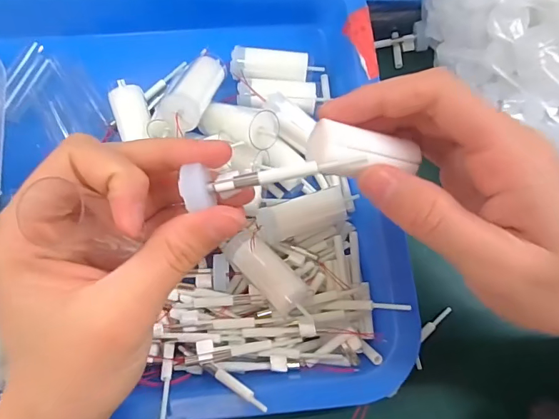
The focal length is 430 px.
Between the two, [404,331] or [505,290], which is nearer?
[505,290]

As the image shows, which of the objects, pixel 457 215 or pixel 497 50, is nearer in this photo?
pixel 457 215

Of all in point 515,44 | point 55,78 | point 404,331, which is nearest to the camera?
point 404,331

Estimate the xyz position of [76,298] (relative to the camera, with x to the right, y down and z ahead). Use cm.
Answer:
(-6.7, 2.9, 14.1)

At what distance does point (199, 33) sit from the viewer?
1.008 ft

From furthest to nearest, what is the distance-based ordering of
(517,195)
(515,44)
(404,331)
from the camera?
(515,44)
(404,331)
(517,195)

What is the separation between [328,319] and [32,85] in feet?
0.73

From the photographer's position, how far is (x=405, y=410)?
234mm

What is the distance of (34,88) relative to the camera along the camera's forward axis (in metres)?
0.26

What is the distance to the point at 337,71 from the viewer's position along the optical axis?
0.29 meters

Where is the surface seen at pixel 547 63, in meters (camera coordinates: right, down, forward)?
(0.145, -0.079, 0.233)

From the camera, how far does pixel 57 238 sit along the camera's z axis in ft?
0.48

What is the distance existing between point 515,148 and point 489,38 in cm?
13.9

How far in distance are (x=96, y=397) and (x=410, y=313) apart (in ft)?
0.48

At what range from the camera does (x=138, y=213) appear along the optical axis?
148 mm

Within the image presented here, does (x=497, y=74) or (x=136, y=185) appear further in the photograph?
(x=497, y=74)

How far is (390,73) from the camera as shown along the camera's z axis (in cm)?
32.0

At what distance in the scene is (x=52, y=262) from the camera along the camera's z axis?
14.6 cm

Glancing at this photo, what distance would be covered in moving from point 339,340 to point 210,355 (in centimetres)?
6.7

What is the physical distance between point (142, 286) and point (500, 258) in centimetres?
12.0

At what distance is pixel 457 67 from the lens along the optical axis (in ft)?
0.86

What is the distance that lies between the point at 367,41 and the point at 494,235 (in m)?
0.16

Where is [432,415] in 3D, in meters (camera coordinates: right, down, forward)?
(0.082, 0.111, 0.231)
